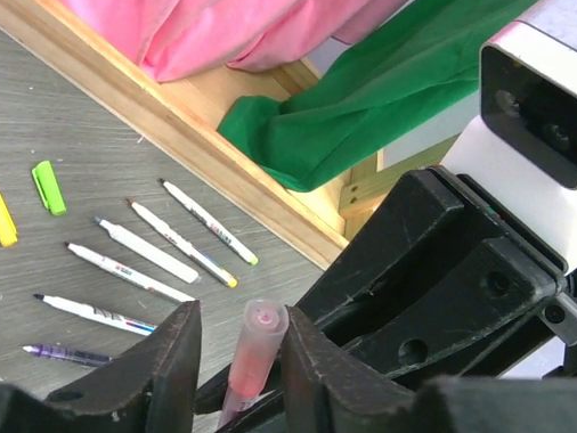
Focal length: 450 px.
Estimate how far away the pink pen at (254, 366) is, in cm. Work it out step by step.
Physical size: about 1.1 cm
Edges: (233, 361), (270, 370)
Apparent size = sqrt((270 - 233)^2 + (370 - 361)^2) = 38 px
Depth = focal length * physical size / apparent size = 450 * 1.1 / 38 = 13.0 cm
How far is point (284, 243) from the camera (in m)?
0.532
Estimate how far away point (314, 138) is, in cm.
44.5
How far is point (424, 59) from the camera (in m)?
0.337
